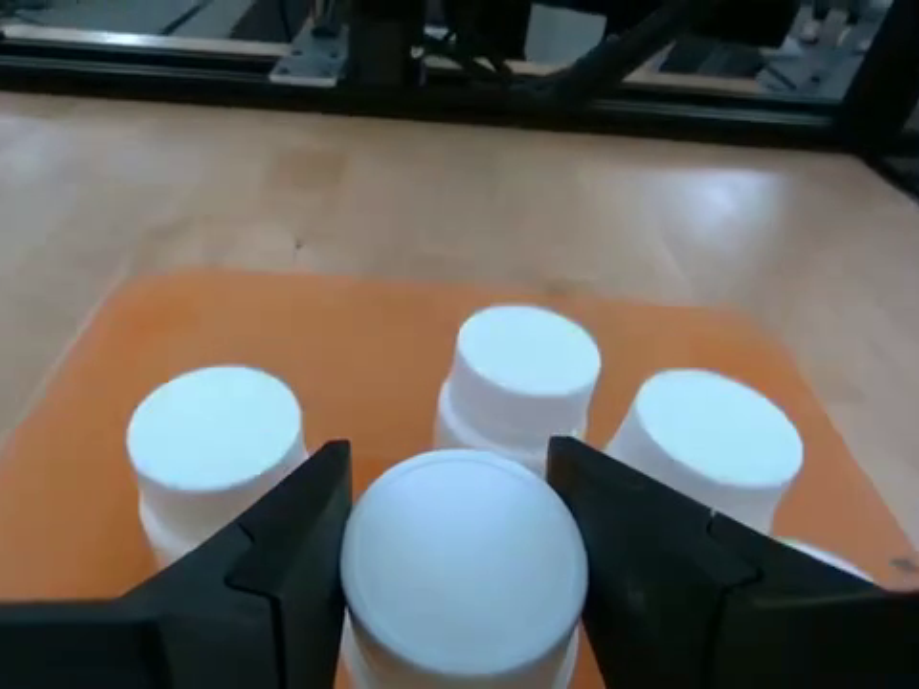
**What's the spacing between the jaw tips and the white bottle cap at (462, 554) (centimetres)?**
2.8

